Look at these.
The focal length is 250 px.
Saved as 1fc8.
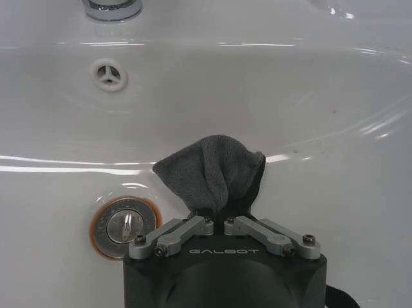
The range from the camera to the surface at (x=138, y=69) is 19cm.
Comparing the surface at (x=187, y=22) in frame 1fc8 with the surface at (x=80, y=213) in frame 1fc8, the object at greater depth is the surface at (x=80, y=213) in frame 1fc8.
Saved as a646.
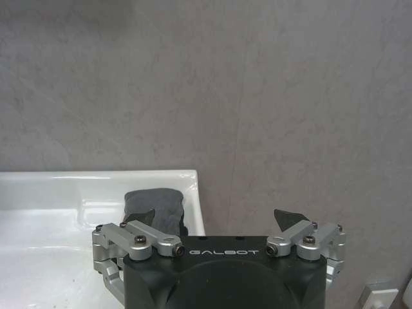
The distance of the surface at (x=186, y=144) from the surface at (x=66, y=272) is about 29cm.
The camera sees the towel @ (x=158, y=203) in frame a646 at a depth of 42cm.
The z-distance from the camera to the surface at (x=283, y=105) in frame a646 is 48cm.
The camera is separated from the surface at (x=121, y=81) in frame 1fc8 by 20cm.
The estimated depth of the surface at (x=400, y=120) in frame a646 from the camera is 53cm.
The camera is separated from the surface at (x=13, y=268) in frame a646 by 38cm.
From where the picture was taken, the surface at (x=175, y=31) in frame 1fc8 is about 19cm away.
